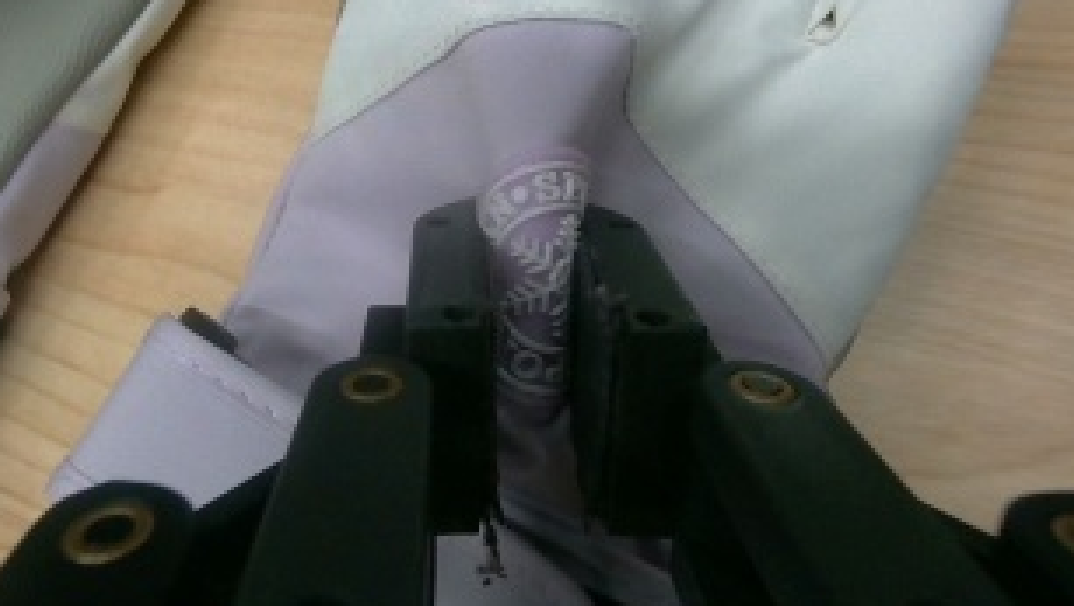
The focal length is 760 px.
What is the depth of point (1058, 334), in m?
0.127
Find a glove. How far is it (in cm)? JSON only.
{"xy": [676, 12], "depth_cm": 10.6}
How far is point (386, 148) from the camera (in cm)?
11.3
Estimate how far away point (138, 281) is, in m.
0.166
